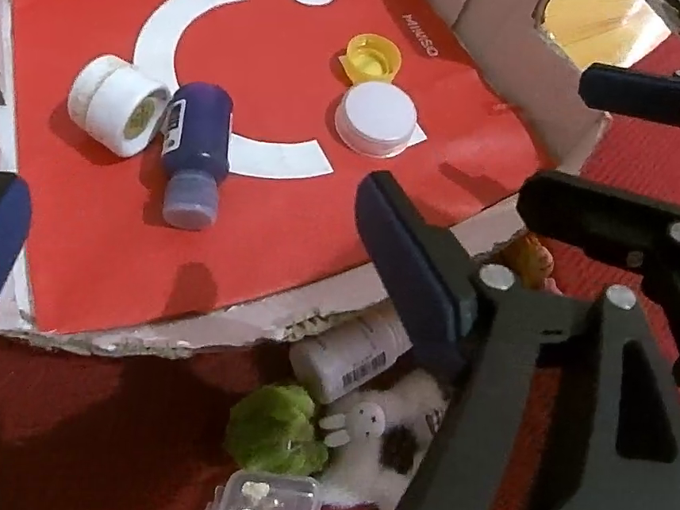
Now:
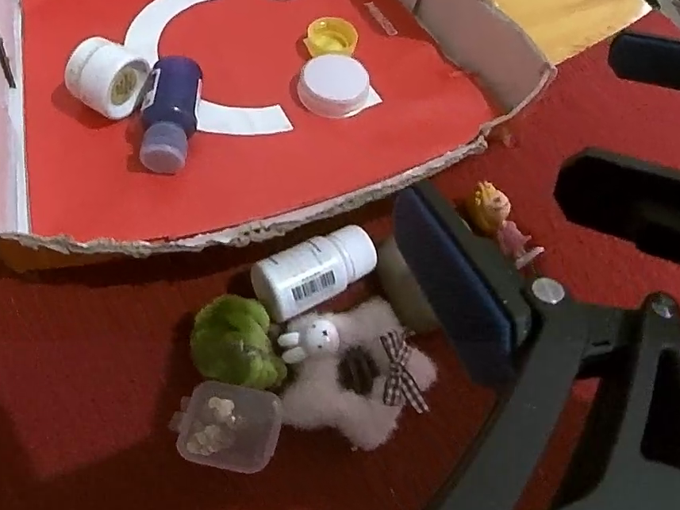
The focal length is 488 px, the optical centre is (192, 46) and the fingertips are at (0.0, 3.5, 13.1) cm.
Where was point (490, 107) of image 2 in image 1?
[536, 148]
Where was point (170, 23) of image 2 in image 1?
[188, 30]
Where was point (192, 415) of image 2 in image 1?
[226, 503]
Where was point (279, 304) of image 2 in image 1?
[323, 387]
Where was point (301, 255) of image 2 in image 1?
[352, 336]
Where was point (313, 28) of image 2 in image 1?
[352, 47]
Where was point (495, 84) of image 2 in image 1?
[540, 122]
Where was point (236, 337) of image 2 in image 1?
[280, 433]
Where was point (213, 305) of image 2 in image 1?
[252, 398]
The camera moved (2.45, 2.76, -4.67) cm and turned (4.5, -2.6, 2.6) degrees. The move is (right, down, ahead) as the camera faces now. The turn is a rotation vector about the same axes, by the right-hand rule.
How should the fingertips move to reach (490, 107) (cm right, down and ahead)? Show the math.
Match in image 1: (536, 148)
Lens distortion: too large to triangulate
Depth by eye: about 24.7 cm
Right of the camera: about 17.6 cm
Down from the camera: about 3.6 cm
Offset = (right, down, depth) - fingertips = (17.6, 3.6, 24.7) - (0.0, 3.5, 13.1) = (17.6, 0.1, 11.6) cm
Would closing now pinch that exact spot? no
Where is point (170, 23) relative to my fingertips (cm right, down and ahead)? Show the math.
Match in image 1: (188, 30)
Lens distortion: small
Corrected for the turn = (188, 30) rotated by (-4.5, 2.6, -2.6) degrees = (210, 68)
Disparity in y = 68 - 23 = 45 px
Pixels from centre = 68 - 46 = 22 px
Depth = (focal length * move down - pixels from centre * move ahead) / disparity = (488 * 2.76 - 22 * (-4.67)) / 45 = (1346.88 - (-102.74)) / 45 = 1449.62 / 45 = 32.2 cm
Right of the camera = (x - centre x) * depth / focal length = (170 - 192) * 32.2 / 488 = -1.5 cm
Down from the camera = (y - centre y) * depth / focal length = (23 - 46) * 32.2 / 488 = -1.5 cm
Offset = (right, down, depth) - fingertips = (-1.5, -1.5, 32.2) - (0.0, 3.5, 13.1) = (-1.5, -5.0, 19.1) cm
Would closing now pinch that exact spot? no
